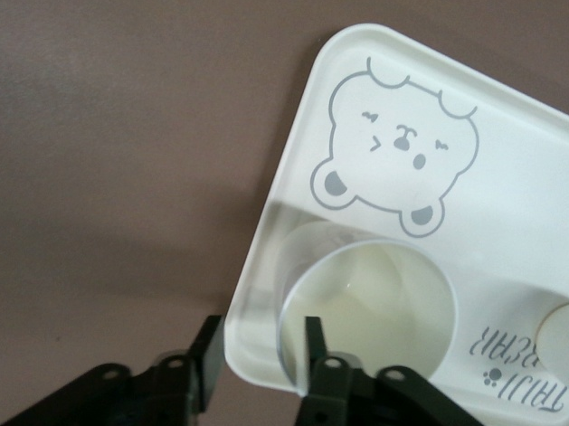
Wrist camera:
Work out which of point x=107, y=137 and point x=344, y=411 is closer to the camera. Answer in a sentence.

Between point x=107, y=137 and point x=344, y=411, the one more in the foreground is point x=344, y=411.

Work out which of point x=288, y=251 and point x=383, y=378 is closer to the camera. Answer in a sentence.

Between point x=288, y=251 and point x=383, y=378, the one more in the foreground is point x=383, y=378.

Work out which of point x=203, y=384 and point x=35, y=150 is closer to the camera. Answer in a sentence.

Between point x=203, y=384 and point x=35, y=150, the one more in the foreground is point x=203, y=384.

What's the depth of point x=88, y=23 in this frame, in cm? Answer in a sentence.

Point x=88, y=23 is at a depth of 17.8 cm.

